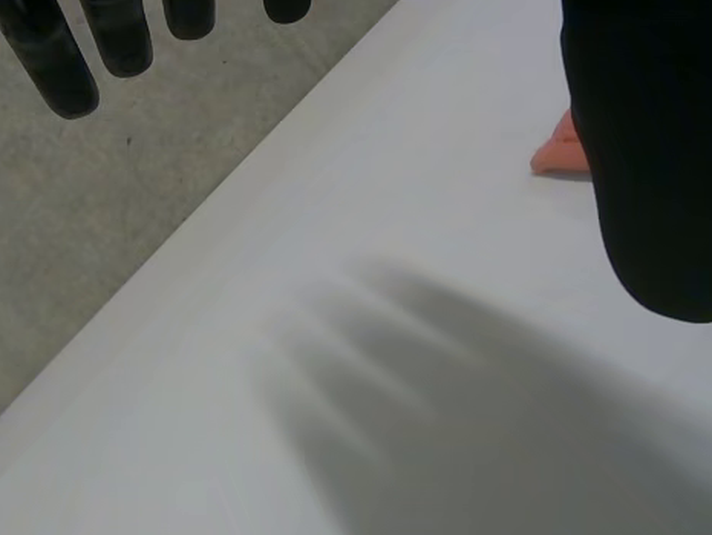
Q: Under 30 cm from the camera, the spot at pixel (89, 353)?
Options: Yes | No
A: No
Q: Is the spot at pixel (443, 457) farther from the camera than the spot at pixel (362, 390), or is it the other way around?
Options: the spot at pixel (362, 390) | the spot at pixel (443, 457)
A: the spot at pixel (362, 390)
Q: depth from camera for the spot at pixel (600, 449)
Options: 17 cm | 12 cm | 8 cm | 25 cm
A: 17 cm
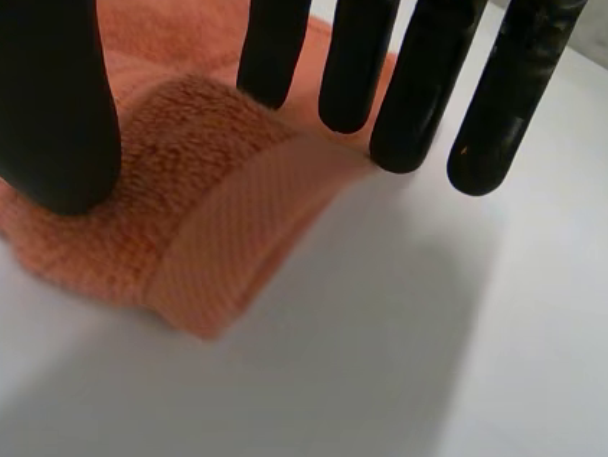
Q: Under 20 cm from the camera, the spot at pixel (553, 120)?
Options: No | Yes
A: No
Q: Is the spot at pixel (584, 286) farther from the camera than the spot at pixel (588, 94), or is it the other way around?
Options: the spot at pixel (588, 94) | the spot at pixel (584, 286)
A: the spot at pixel (588, 94)
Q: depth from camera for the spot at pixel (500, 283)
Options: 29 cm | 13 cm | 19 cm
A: 19 cm
